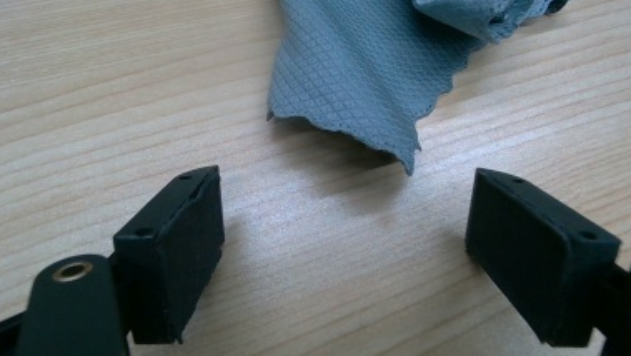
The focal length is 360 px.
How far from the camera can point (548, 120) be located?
127mm

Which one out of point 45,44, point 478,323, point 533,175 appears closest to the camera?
point 478,323

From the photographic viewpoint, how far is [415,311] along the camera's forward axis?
0.316 feet

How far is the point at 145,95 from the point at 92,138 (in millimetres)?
24

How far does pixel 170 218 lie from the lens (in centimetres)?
6.7

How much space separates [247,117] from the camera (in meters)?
0.126

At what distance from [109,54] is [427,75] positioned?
124 millimetres

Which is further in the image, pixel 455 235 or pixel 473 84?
pixel 473 84

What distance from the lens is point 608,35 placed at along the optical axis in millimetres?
148

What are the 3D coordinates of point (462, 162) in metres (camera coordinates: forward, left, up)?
(0.118, -0.048, 0.005)

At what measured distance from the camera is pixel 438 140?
0.122 meters

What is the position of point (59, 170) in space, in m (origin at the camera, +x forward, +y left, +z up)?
(0.115, 0.083, 0.002)

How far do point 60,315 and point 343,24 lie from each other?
0.121 meters

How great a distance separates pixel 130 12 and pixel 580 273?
0.578ft

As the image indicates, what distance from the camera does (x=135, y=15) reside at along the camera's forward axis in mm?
150

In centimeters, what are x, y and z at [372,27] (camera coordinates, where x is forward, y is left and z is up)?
(14.3, -2.3, 6.0)

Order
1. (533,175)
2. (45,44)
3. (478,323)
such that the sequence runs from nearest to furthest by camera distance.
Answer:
1. (478,323)
2. (533,175)
3. (45,44)

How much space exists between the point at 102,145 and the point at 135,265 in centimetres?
7.4

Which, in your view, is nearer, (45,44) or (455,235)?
(455,235)

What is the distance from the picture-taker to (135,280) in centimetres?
6.4

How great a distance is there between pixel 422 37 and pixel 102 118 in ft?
0.405

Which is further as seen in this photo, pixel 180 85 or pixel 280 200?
pixel 180 85

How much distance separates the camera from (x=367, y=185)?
0.114 meters
